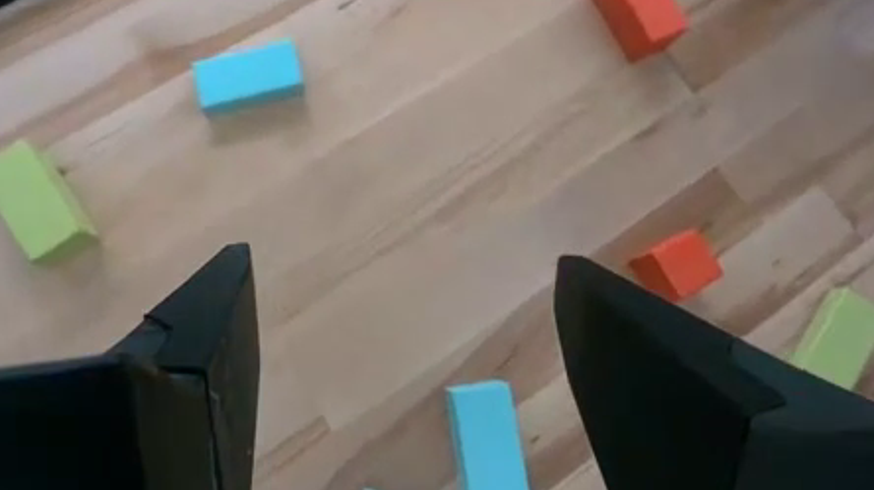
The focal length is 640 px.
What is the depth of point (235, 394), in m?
0.076
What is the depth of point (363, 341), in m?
0.350
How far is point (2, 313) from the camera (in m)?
0.337
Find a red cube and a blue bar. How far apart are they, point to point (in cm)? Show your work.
Red cube: at (676, 260), depth ≈ 34.7 cm
Blue bar: at (487, 445), depth ≈ 32.0 cm
Offset in the image plane ≈ 13.9 cm
Depth offset = 34.7 - 32.0 = 2.7 cm
Straight-line distance = √(offset in the image plane² + depth offset²) = √(13.9² + 2.7²) = 14.2 cm
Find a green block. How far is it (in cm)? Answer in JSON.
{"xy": [837, 337], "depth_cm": 35.7}
